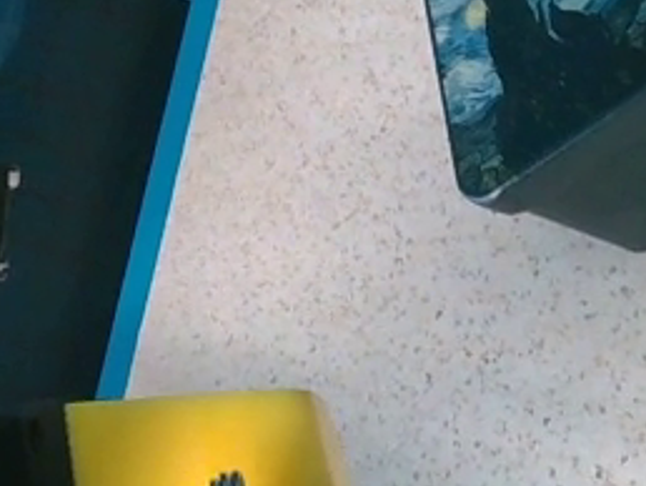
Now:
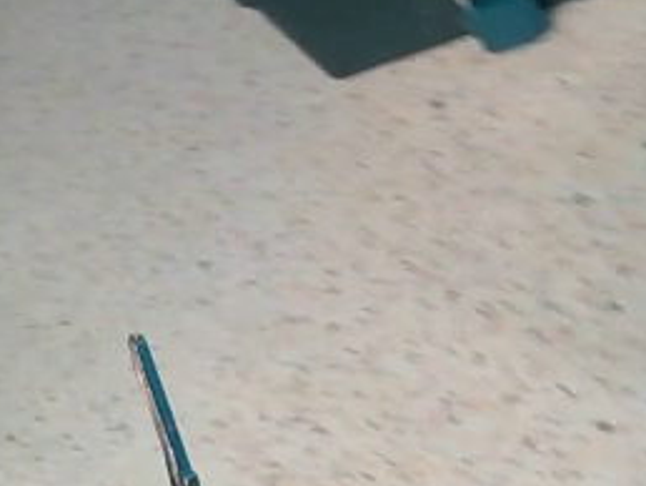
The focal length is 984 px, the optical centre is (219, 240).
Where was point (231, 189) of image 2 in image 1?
[547, 403]
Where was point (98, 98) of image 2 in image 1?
[371, 314]
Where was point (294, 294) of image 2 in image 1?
out of view
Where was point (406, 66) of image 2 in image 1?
out of view
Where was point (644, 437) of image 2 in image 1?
out of view
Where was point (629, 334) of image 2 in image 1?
out of view
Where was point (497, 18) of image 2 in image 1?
out of view
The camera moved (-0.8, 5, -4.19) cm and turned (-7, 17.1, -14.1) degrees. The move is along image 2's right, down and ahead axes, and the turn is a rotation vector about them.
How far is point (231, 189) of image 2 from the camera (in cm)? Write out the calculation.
In image 1: (547, 403)
Lens distortion: small
Corrected for the turn = (547, 403) rotated by (7, -17.1, 14.1) degrees = (210, 312)
Disparity in y = 312 - 189 = 123 px
Pixels from centre = 312 - 240 = 72 px
Depth = (focal length * move down - pixels from centre * move ahead) / disparity = (984 * 5 - 72 * (-4.19)) / 123 = (4920 - (-301.68)) / 123 = 5221.68 / 123 = 42.5 cm
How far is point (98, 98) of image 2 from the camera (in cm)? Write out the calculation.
In image 1: (371, 314)
Lens distortion: small
Corrected for the turn = (371, 314) rotated by (7, -17.1, 14.1) degrees = (70, 192)
Disparity in y = 192 - 98 = 94 px
Pixels from centre = 192 - 240 = -48 px
Depth = (focal length * move down - pixels from centre * move ahead) / disparity = (984 * 5 - (-48) * (-4.19)) / 94 = (4920 - 201.12) / 94 = 4718.88 / 94 = 50.2 cm
